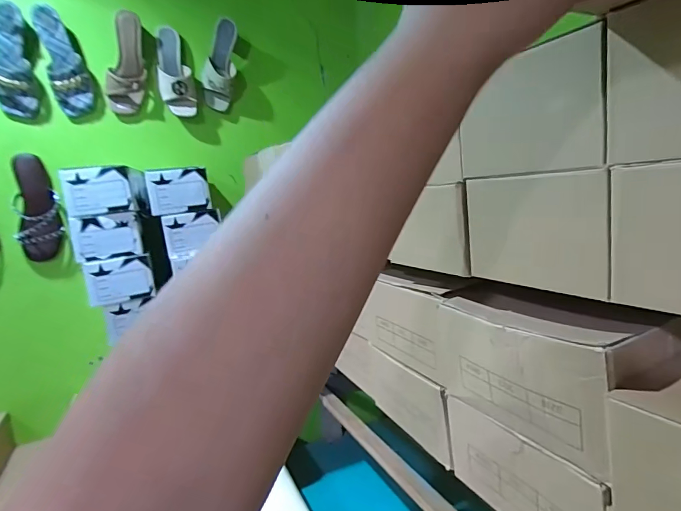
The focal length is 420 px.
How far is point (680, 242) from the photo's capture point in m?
0.26

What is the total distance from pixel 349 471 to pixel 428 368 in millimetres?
783

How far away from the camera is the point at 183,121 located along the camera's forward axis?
3.724 ft

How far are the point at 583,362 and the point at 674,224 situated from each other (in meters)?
0.11

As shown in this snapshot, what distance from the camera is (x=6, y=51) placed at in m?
0.91

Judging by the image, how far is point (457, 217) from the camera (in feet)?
1.40

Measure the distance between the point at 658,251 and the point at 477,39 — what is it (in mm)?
203

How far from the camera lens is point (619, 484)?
0.993 feet

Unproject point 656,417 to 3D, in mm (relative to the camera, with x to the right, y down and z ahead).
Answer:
(201, 103, 267)

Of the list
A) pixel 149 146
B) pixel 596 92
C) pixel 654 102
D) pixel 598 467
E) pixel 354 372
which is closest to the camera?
pixel 654 102

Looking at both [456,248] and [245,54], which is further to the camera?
[245,54]

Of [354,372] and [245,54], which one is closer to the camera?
[354,372]

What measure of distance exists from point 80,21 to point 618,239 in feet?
3.94

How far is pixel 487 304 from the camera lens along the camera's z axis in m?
0.45

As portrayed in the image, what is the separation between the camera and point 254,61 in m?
1.21

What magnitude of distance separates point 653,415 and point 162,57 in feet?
3.93

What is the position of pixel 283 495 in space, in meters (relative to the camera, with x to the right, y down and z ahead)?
(-0.116, 0.490, 0.855)

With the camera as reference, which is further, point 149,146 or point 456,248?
point 149,146

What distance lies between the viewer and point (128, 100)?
3.489 feet

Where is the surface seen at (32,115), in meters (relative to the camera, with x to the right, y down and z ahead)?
(-0.739, -0.337, 1.008)

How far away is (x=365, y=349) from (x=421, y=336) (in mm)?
188

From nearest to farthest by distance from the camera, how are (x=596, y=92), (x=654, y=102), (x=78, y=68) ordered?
(x=654, y=102)
(x=596, y=92)
(x=78, y=68)

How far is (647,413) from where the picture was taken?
0.893 feet
